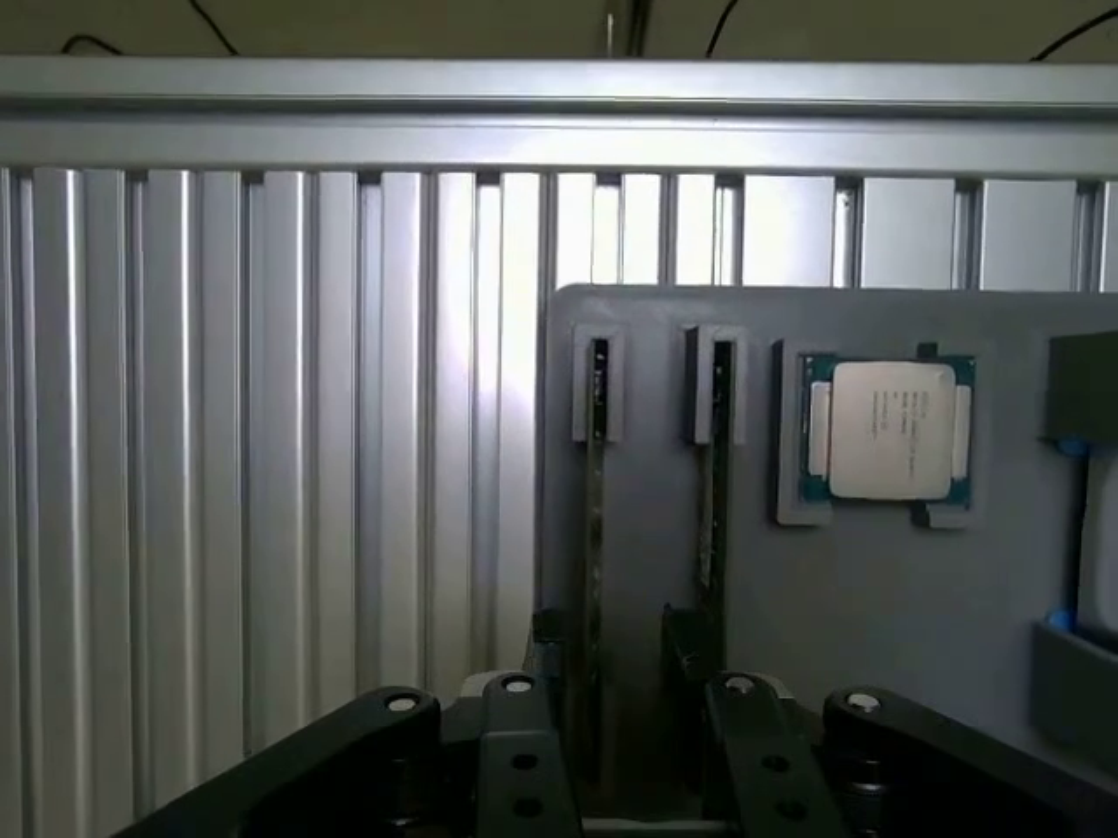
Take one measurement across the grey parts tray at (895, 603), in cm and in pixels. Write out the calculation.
Real size ≈ 17.2 cm
Endpoints: (543, 521), (1072, 529)
Apparent size = √((1072 − 543)² + (529 − 521)²) = 529 px
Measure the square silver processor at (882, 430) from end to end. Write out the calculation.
Real size ≈ 4.9 cm
Endpoints: (808, 428), (967, 433)
Apparent size = √((967 − 808)² + (433 − 428)²) = 159 px
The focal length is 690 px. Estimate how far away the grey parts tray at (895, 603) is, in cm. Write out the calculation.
Depth = focal length × real size ÷ apparent size = 690 × 17.2 ÷ 529 = 22.4 cm
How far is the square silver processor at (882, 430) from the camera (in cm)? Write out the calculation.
Depth = focal length × real size ÷ apparent size = 690 × 4.9 ÷ 159 = 21.3 cm
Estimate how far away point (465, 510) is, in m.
0.231
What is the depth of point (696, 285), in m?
0.221
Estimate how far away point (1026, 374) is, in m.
0.218
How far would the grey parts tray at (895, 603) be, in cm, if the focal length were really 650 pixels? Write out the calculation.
Depth = focal length × real size ÷ apparent size = 650 × 17.2 ÷ 529 = 21.1 cm
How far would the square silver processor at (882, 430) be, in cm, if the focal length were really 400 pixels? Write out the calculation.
Depth = focal length × real size ÷ apparent size = 400 × 4.9 ÷ 159 = 12.3 cm
